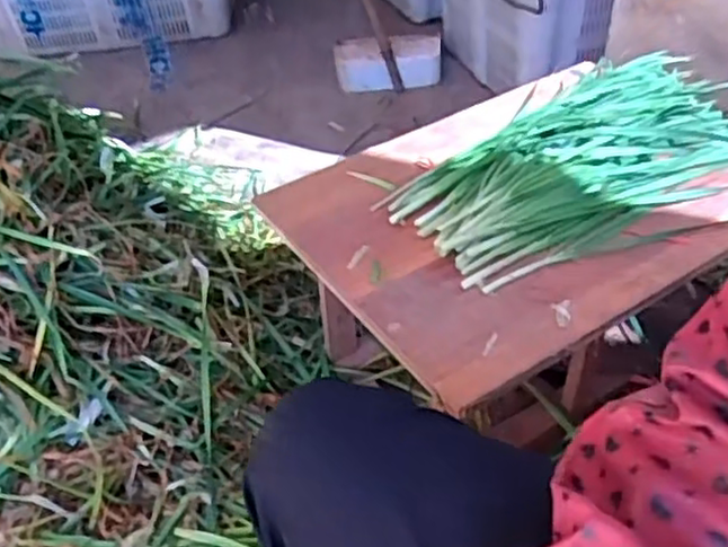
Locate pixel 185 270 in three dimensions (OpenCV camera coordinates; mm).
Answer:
(-221, -5, 983)

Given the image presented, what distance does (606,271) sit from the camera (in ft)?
2.551

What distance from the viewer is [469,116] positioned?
3.155 ft

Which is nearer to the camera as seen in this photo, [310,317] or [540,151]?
[540,151]

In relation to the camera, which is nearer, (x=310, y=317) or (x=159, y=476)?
(x=159, y=476)

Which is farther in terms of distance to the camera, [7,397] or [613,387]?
[613,387]

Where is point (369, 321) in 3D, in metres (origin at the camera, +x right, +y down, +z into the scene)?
(0.005, 0.046, 0.754)

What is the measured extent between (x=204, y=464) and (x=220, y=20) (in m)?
1.074

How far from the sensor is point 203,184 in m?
1.270

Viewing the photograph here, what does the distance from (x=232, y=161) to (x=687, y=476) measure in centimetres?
120.6

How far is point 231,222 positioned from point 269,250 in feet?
0.279

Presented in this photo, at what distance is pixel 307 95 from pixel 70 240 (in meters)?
0.774

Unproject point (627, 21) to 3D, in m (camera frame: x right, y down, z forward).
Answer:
(0.393, -0.375, 1.169)

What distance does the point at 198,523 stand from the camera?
0.867 meters

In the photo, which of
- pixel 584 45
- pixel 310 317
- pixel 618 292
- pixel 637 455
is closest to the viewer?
pixel 637 455

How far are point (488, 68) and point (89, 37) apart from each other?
0.838 m

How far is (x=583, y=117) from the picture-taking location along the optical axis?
2.924ft

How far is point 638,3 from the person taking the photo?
1144mm

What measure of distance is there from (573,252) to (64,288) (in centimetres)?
55.6

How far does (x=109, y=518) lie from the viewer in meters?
0.853

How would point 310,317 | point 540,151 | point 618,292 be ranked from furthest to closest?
1. point 310,317
2. point 540,151
3. point 618,292

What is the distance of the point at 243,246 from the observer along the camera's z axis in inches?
44.80

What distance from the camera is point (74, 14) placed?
162.1 centimetres
